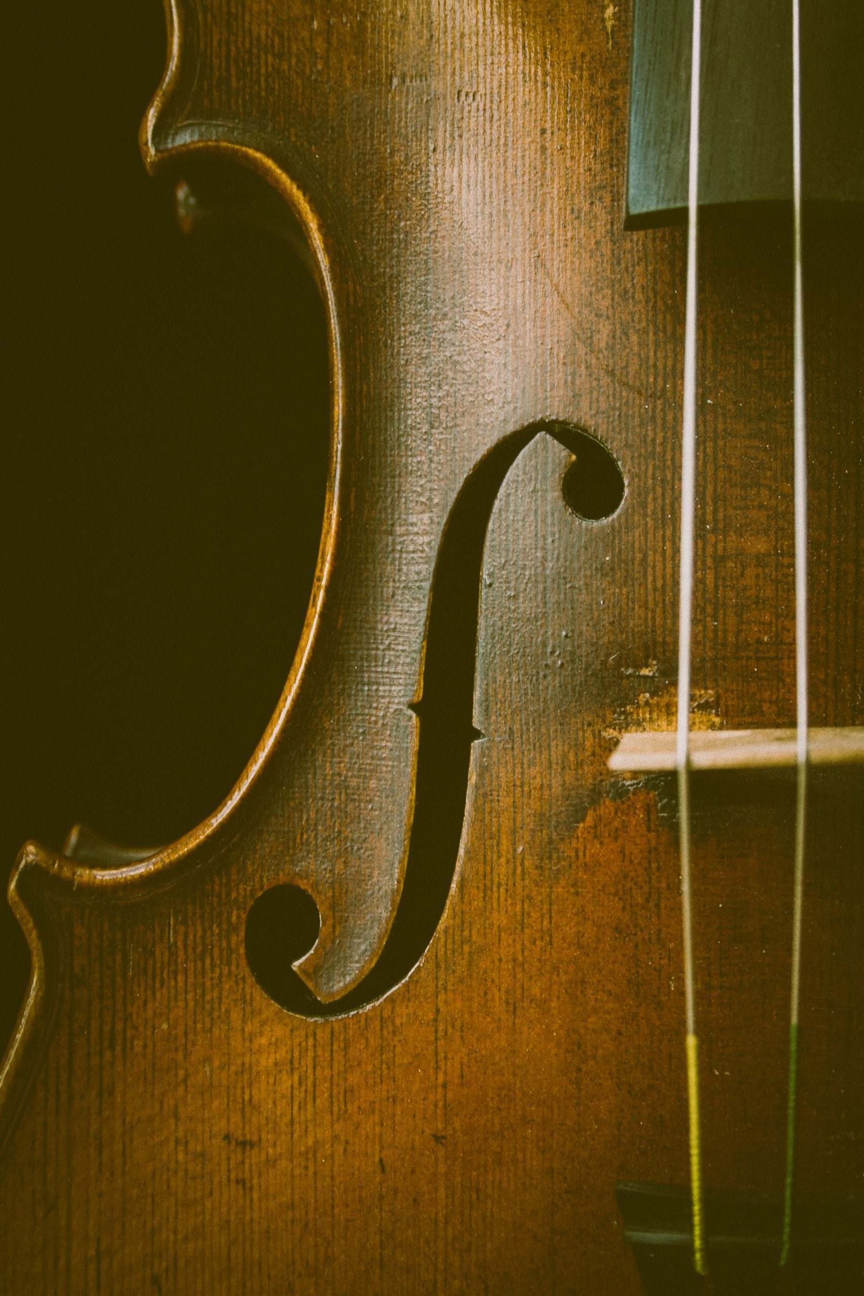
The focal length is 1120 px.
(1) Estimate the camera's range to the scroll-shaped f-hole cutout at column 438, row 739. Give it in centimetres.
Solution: The scroll-shaped f-hole cutout at column 438, row 739 sits about 13.0 centimetres away.
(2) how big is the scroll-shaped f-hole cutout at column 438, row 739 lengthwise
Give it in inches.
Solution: I'd guess 2.9 inches.
